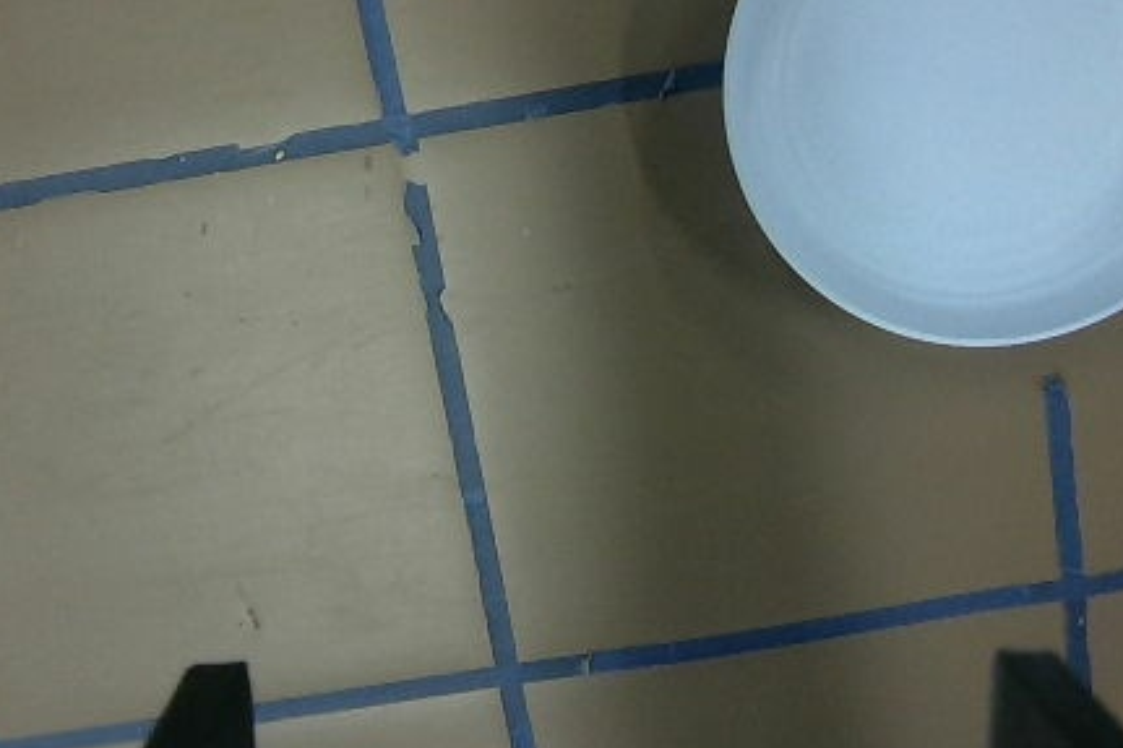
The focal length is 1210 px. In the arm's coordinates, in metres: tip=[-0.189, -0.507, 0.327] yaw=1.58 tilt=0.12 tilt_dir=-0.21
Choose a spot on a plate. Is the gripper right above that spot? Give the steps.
Plate: at (1007, 50)
Where the gripper would land: (569, 219)
Error right in the picture ~ 0.165 m
Error up in the picture ~ 0.063 m
Picture right, in the arm's axes = (cos(yaw), sin(yaw)) = (cos(1.58), sin(1.58)) = (-0.009, 1.000)
Picture up, in the arm's axes = (-sin(yaw), cos(yaw)) = (-1.000, -0.009)
Move = error right * picture right + error up * picture up = 0.165 * (-0.009, 1.000) + 0.063 * (-1.000, -0.009) = (-0.064, 0.164) m
Target = tip + move = (-0.189, -0.507) + (-0.064, 0.164) = (-0.253, -0.343) m
Distance to move = sqrt((-0.064)**2 + 0.164**2) = 0.176 m
Lined up (within 0.02 m)? 0.176 >= 0.02, so no
